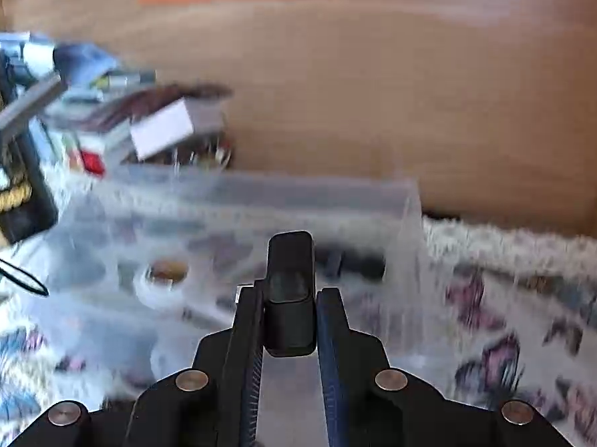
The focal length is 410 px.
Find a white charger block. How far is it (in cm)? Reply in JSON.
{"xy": [189, 116], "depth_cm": 37.3}
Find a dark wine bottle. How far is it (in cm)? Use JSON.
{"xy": [15, 207], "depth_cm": 35.5}
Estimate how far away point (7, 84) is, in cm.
32.1
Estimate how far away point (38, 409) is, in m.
0.216
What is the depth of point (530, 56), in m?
0.304
